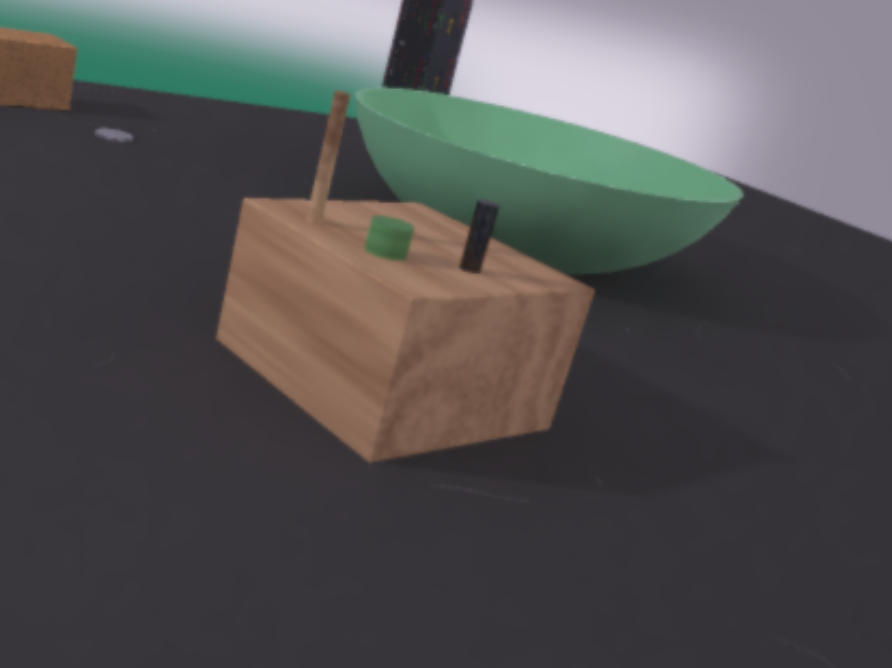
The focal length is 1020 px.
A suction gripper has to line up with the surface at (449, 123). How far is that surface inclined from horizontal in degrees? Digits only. 62
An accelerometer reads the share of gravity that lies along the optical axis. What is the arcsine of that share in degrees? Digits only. 19
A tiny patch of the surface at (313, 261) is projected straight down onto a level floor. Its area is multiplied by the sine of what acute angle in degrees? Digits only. 0
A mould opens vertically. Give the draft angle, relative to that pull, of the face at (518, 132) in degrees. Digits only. 26
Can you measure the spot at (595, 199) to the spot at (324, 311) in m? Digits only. 0.18
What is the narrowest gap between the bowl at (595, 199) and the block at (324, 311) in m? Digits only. 0.08
